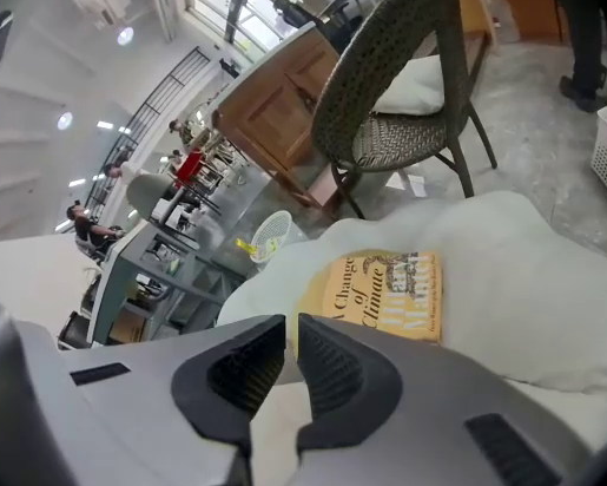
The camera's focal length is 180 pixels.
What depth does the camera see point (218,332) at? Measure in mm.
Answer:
About 78 mm from the camera.
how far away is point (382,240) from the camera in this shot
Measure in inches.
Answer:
It's about 18.8 in away.
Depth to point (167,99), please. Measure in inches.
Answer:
Its depth is about 144.1 in.
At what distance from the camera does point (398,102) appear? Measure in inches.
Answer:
I'd estimate 15.1 in.
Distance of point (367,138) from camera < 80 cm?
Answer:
yes
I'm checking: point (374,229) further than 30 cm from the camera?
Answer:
yes
